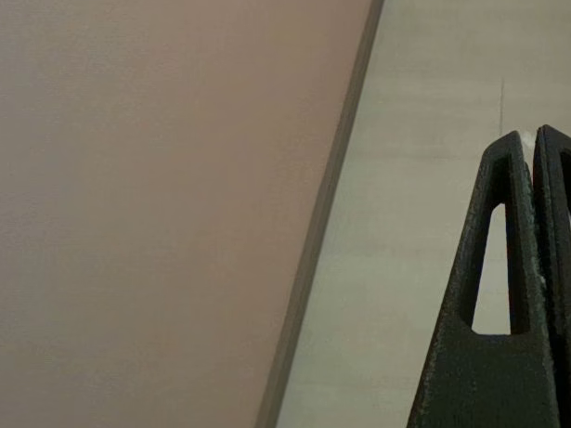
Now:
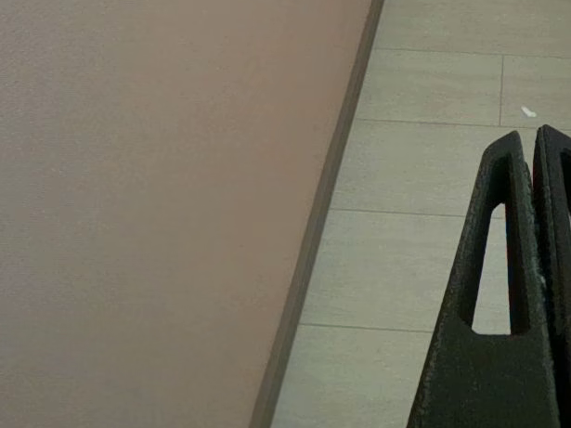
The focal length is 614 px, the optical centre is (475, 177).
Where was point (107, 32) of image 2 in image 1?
[53, 111]
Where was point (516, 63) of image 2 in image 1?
[516, 87]
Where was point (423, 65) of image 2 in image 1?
[420, 90]
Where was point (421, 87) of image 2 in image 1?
[417, 115]
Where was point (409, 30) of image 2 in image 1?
[405, 52]
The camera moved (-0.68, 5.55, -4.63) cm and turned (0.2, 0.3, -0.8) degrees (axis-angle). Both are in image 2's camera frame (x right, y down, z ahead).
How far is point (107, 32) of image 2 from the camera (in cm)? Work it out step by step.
In image 1: (53, 111)
Lens distortion: small
With the camera's turn undone = (53, 111) rotated by (-0.2, -0.3, 0.8) degrees = (49, 107)
Disparity in y = 107 − 32 = 75 px
Pixels from centre = 107 − 177 = -70 px
Depth = (focal length × move down − pixels from centre × move ahead) ÷ disparity = (614 × 5.55 − (-70) × (-4.63)) ÷ 75 = (3407.7 − 324.1) ÷ 75 = 3083.6 ÷ 75 = 41.1 cm
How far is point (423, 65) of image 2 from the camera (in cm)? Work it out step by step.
In image 1: (420, 90)
Lens distortion: small
With the camera's turn undone = (420, 90) rotated by (-0.2, -0.3, 0.8) degrees = (418, 91)
Disparity in y = 91 − 65 = 26 px
Pixels from centre = 91 − 177 = -86 px
Depth = (focal length × move down − pixels from centre × move ahead) ÷ disparity = (614 × 5.55 − (-86) × (-4.63)) ÷ 26 = (3407.7 − 398.18) ÷ 26 = 3009.52 ÷ 26 = 115.8 cm
